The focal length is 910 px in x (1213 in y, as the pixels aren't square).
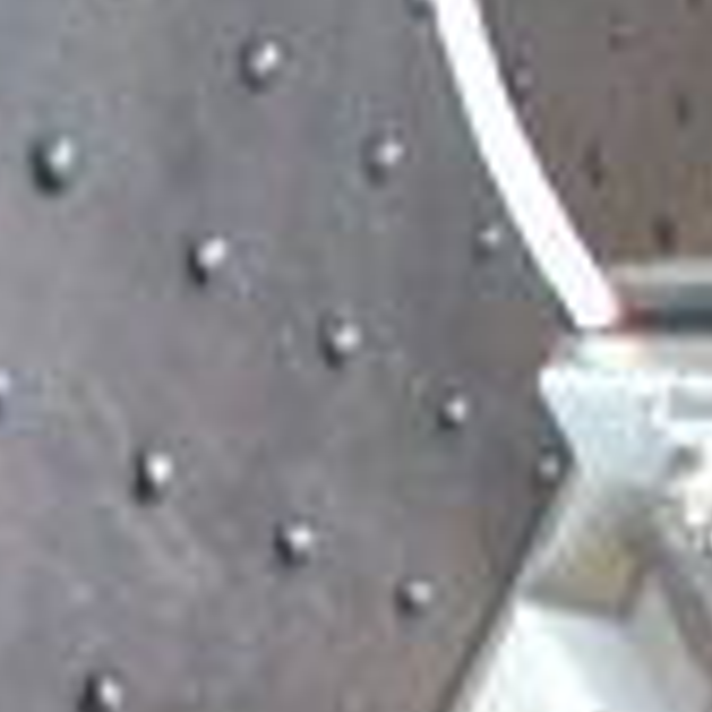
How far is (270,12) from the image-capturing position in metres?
0.138

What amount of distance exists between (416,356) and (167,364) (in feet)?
0.146

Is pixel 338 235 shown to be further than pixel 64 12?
Yes

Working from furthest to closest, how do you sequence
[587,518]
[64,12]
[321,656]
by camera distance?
[587,518], [321,656], [64,12]

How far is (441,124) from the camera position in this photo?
15.7 centimetres

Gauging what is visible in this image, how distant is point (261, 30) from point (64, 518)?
0.204ft

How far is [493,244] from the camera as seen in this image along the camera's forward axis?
0.538 ft

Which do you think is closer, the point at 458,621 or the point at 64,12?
the point at 64,12

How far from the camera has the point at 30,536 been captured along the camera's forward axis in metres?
0.115

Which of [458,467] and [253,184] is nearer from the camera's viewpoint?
[253,184]

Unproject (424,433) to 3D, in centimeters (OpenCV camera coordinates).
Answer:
(1.2, 1.0, 15.3)

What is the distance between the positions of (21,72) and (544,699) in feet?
0.395

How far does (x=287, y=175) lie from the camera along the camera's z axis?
0.139 meters

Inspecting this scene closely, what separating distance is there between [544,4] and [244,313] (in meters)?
0.081

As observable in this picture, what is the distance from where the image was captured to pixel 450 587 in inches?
6.10

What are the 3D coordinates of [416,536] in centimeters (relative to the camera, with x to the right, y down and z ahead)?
(1.0, 2.3, 15.1)

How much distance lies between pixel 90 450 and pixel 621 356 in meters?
0.075

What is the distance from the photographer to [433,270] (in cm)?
15.5

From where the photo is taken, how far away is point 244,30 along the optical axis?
0.443 ft

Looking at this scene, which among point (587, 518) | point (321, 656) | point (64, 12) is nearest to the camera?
point (64, 12)

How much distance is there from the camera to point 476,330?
6.30 inches

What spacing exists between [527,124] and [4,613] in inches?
4.44

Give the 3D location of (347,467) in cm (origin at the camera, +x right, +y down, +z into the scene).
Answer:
(-0.1, 1.3, 14.4)
